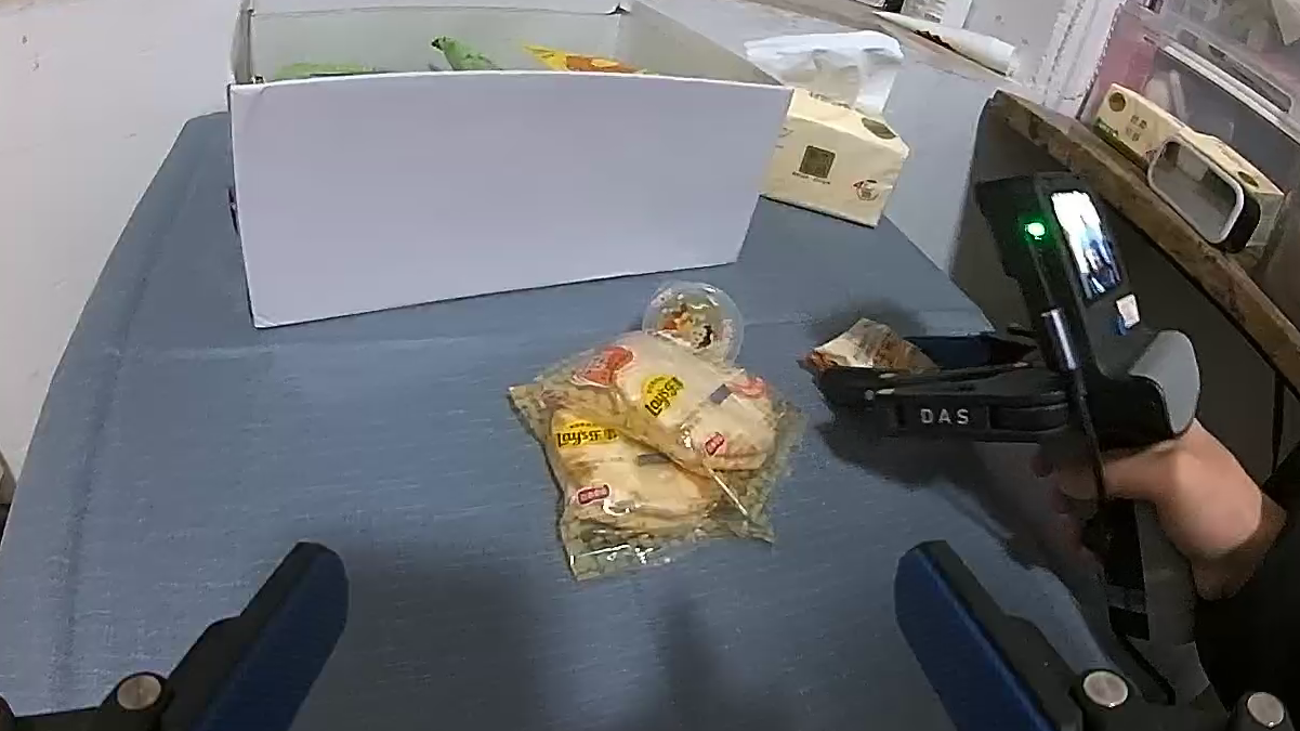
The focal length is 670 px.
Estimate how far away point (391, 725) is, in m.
0.17
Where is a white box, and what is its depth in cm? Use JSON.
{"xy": [487, 178], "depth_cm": 29.0}
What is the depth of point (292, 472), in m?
0.23
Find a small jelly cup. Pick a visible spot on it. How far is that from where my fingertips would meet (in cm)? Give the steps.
Where the fingertips would meet: pixel (625, 526), depth: about 13.1 cm
Small jelly cup: pixel (692, 315), depth: about 31.1 cm
Ahead = object depth - fingertip depth = 31.1 - 13.1 = 18.0 cm
Right of the fingertips: about 3.1 cm
Down from the fingertips: about -5.2 cm
Distance = sqrt(ahead^2 + right^2 + down^2) = sqrt(18.0^2 + 3.1^2 + (-5.2)^2) = 19.0 cm
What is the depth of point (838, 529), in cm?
26.9
